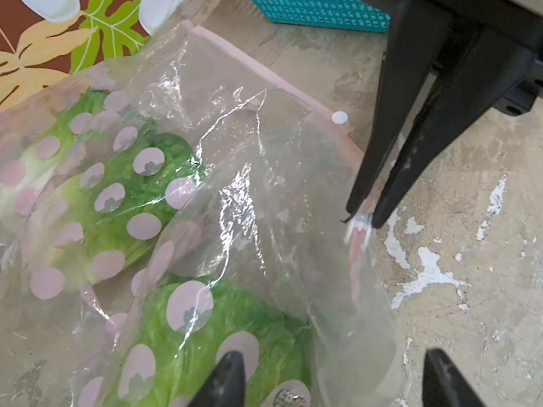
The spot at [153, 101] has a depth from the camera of 18 inches.
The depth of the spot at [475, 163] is 12 inches.
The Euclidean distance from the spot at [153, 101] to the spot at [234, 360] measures 16 inches.
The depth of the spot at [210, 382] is 3 inches.
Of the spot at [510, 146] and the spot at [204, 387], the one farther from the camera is the spot at [510, 146].
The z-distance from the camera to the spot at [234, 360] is 4 inches.
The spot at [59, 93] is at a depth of 19 inches.
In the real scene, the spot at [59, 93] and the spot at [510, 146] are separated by 20 inches, point to point.
